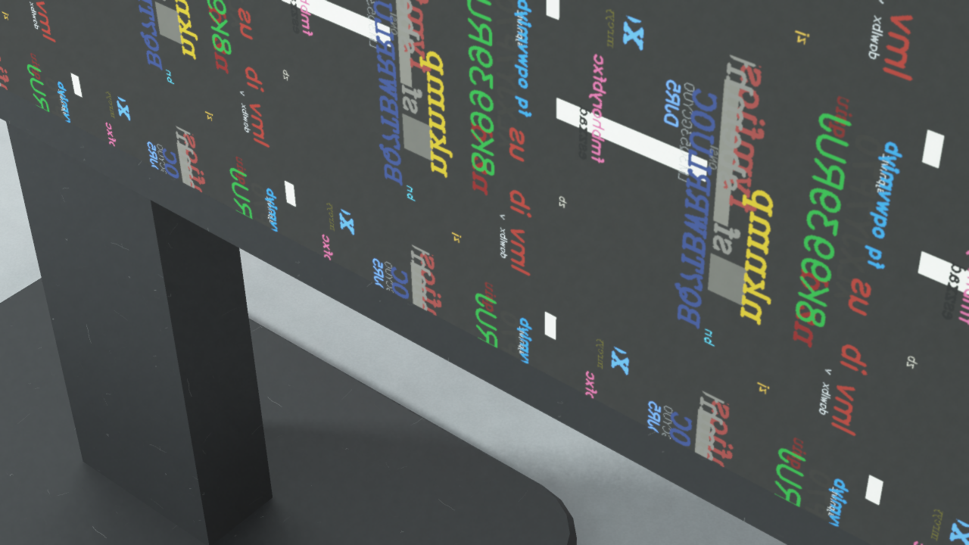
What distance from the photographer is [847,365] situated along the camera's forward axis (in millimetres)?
272

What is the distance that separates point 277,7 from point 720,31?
10.1 cm

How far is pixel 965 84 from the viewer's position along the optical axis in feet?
0.761

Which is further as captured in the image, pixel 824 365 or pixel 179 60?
pixel 179 60

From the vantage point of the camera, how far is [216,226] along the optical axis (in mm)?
378

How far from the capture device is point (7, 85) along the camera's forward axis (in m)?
0.407

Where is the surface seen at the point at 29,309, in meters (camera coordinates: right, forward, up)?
(-0.151, 0.570, -0.012)

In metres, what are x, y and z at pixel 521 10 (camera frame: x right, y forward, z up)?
(0.006, 0.281, 0.043)

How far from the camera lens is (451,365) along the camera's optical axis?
559 mm

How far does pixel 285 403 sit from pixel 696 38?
0.976 feet

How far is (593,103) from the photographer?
281 millimetres

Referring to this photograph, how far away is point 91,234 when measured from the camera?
438 mm

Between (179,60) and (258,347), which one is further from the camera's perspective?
(258,347)

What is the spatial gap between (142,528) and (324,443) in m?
0.060

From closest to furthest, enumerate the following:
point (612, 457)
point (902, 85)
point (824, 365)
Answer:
point (902, 85), point (824, 365), point (612, 457)

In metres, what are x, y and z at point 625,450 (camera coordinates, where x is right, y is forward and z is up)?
(0.026, 0.322, -0.033)

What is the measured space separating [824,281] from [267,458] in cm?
27.8

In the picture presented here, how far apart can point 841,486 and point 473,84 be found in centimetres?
9.3

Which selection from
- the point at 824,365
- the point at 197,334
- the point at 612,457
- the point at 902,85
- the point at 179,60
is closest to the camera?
the point at 902,85

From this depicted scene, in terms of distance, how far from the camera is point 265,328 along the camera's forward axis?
1.836 feet

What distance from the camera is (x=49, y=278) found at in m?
0.466

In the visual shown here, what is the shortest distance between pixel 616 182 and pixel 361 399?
10.19 inches

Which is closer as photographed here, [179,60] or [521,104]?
[521,104]
